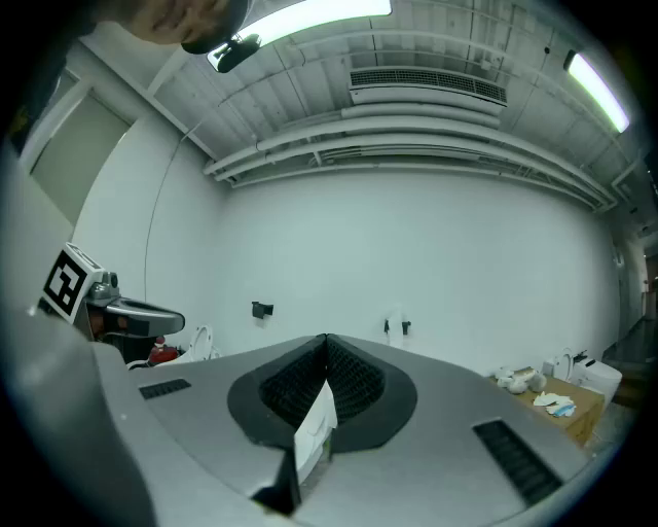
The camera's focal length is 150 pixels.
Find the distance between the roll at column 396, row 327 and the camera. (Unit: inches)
Roughly 38.1in.
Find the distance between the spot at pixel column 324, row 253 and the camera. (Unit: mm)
The spot at pixel column 324, row 253 sits about 1320mm away.
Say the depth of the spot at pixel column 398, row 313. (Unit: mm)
Around 1046mm.
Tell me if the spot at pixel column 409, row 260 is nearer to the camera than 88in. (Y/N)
Y
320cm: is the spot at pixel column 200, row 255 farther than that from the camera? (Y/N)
N
